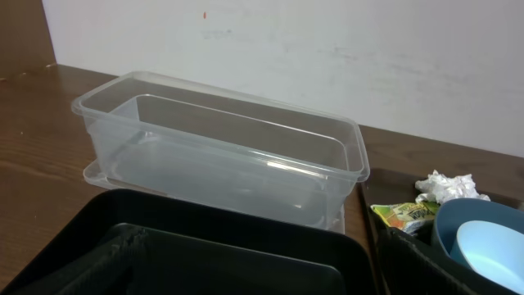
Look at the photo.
How much more must the gripper move forward for its fingers to be level with the brown serving tray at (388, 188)? Report lengths in cm. Return JSON. -> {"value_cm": 27.3}
Quick one: is the tissue leftward of the tool tip? Return JSON. -> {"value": false}
distance left right from fingers to the brown serving tray? Report lengths in cm. Return JSON. Positive means right. -> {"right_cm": 19.4}
Would the hand remain short of the tissue following a 63 cm forward move along its axis? Return JSON. -> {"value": false}
